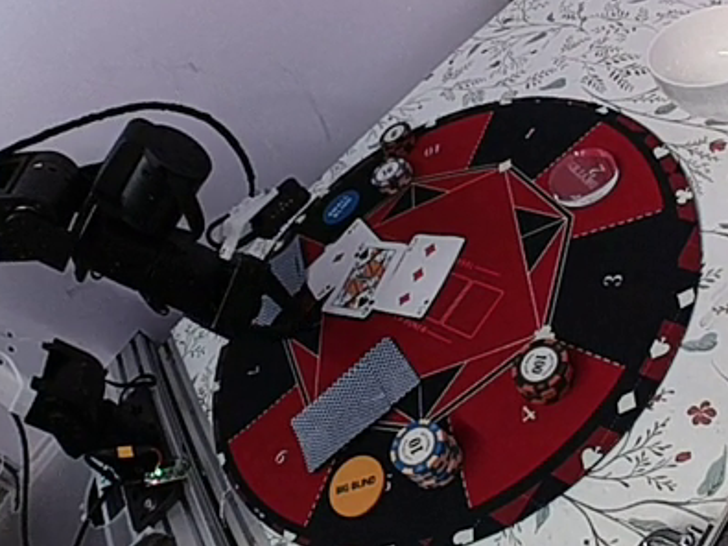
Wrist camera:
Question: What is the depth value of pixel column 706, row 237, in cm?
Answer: 39.7cm

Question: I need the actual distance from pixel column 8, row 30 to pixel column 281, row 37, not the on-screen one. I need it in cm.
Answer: 34.1cm

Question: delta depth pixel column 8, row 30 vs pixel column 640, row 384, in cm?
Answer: 24.6cm

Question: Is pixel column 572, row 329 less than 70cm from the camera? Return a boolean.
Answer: true

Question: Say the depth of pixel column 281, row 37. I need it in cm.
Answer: 75.8cm

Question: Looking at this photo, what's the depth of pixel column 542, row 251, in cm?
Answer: 48.2cm

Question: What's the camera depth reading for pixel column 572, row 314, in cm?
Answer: 42.8cm

